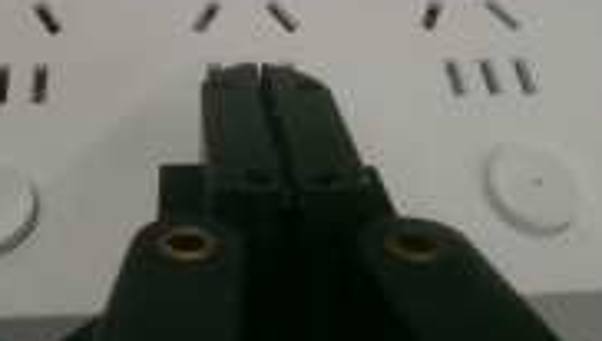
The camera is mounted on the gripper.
Euclidean distance the surface at (388, 100) to the white plastic four-outlet power strip located at (147, 140) ... 41 mm
the white plastic four-outlet power strip located at (147, 140) depth estimate ... 111 mm
farther object (the surface at (14, 137) | the surface at (454, 24)) ... The surface at (454, 24)
